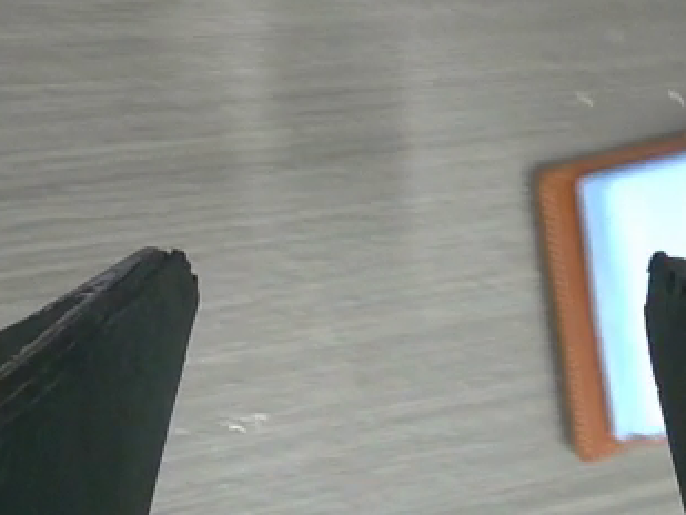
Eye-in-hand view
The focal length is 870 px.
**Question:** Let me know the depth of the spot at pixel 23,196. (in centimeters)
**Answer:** Approximately 25 centimeters.

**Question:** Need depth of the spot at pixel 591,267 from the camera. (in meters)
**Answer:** Approximately 0.28 meters.

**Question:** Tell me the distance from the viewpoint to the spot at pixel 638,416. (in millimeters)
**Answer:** Approximately 299 millimeters.

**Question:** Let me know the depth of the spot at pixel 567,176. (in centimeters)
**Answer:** Approximately 28 centimeters.

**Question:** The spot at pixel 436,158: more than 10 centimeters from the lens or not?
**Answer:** Yes.

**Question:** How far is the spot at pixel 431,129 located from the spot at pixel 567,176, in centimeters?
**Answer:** Approximately 5 centimeters.

